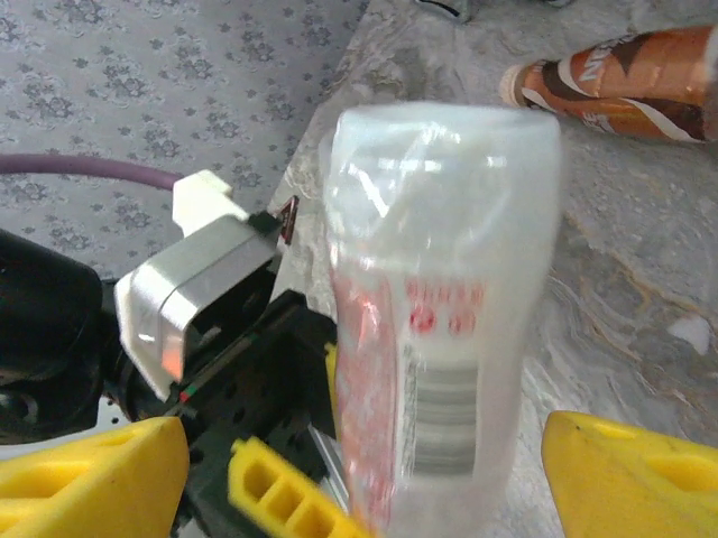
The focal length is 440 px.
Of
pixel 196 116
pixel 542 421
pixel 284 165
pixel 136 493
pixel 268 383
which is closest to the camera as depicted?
pixel 136 493

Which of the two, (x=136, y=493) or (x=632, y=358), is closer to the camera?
(x=136, y=493)

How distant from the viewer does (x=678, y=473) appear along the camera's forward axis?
7.1 cm

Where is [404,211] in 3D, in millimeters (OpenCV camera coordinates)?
(9, -12, 87)

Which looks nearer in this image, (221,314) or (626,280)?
(221,314)

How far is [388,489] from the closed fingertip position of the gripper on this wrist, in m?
0.035

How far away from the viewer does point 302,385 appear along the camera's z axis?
20.6 cm

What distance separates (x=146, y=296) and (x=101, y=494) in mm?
64

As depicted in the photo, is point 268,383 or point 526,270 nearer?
point 526,270

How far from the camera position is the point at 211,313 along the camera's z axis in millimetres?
133

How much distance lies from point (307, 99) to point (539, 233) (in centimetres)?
63.1

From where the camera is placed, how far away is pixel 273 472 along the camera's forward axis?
146 millimetres

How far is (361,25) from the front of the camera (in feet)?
1.904

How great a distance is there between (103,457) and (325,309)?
0.440 m

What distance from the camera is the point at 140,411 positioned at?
7.51 inches

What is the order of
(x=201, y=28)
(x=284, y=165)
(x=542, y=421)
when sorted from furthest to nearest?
1. (x=284, y=165)
2. (x=201, y=28)
3. (x=542, y=421)

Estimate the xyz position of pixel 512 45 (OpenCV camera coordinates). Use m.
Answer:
(0.135, -0.200, 0.387)

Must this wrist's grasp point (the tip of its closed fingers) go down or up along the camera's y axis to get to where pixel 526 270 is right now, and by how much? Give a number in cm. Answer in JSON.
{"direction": "up", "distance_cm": 3.5}

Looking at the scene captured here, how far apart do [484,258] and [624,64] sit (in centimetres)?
23.6

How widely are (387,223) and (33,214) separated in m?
0.648

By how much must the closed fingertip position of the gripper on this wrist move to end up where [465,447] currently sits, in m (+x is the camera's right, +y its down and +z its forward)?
(0.024, 0.008, 0.013)

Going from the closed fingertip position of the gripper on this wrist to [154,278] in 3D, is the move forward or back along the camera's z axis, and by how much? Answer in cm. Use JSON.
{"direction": "forward", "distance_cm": 2.7}

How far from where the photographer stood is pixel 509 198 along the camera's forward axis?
8.4cm

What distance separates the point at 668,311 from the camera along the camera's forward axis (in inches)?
10.23

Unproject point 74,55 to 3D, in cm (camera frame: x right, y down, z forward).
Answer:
(-32.9, -24.7, 49.9)

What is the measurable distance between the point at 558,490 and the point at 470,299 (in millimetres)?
42

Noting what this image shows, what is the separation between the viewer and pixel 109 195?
0.598 m
